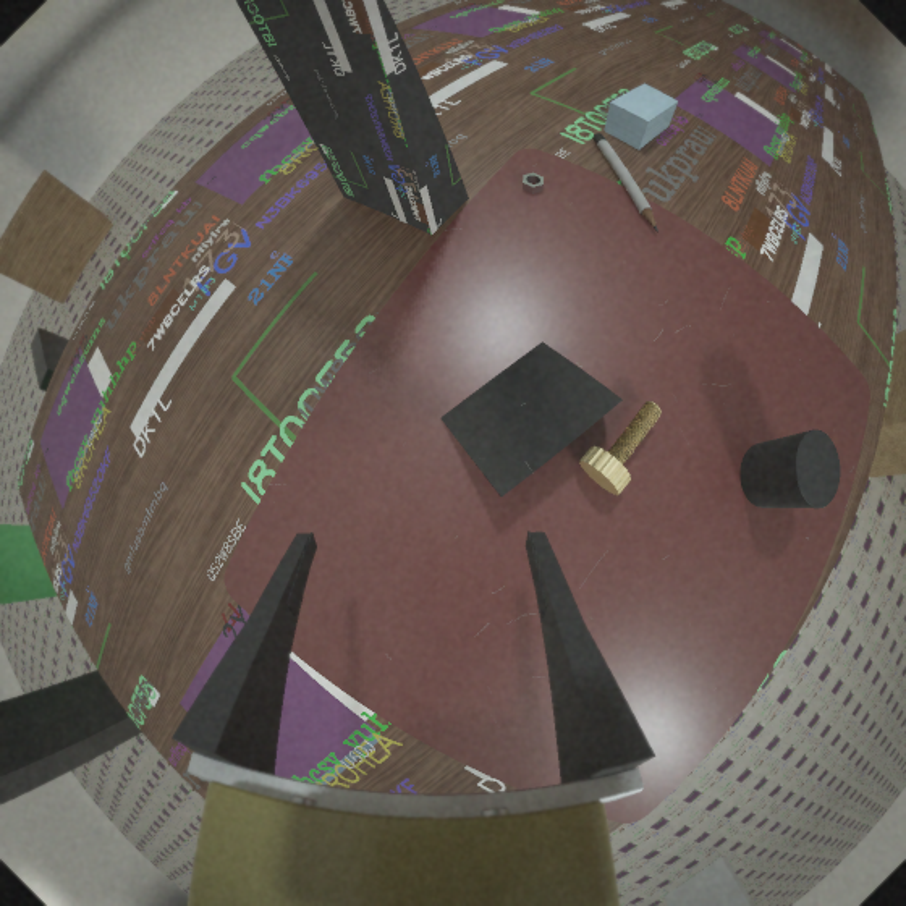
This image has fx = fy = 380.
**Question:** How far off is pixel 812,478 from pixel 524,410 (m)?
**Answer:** 0.143 m

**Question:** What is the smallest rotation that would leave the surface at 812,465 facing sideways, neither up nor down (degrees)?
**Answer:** 90°

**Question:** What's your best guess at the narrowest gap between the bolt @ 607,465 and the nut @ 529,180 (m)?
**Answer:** 0.148 m

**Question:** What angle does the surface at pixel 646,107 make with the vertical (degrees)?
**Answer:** 90°

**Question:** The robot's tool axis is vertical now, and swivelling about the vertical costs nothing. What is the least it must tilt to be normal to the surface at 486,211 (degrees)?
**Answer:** 0°

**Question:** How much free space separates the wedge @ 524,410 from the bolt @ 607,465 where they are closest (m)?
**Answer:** 0.008 m

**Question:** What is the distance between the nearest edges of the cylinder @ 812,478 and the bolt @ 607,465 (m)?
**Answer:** 0.061 m

